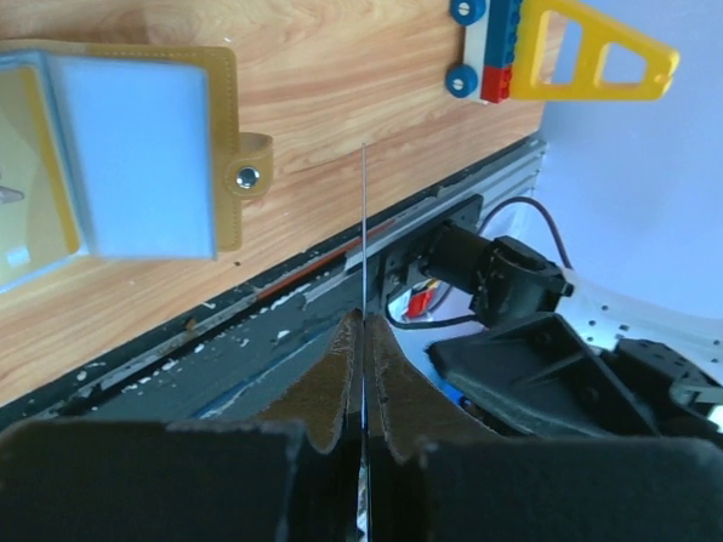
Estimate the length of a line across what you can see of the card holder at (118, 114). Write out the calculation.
Actual size: about 9.6 cm
Opposite edges: (44, 41), (63, 264)
Size in pixels = sqrt((63 - 44)^2 + (264 - 41)^2) = 224 px
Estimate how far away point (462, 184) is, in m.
0.601
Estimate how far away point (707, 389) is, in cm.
33.4
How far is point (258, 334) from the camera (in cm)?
40.5
